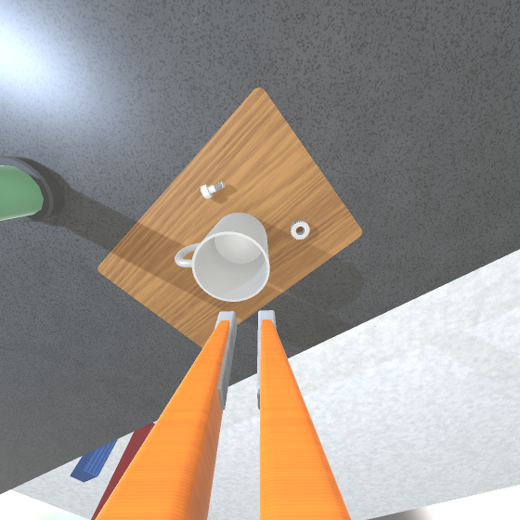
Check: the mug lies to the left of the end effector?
Yes.
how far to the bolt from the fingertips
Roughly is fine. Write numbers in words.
Nine inches.
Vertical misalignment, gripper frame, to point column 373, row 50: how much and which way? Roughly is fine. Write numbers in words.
Up by eight inches.
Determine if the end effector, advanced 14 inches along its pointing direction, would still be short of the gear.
No.
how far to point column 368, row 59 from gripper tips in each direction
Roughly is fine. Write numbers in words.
Right by five inches, up by eight inches and forward by nine inches.
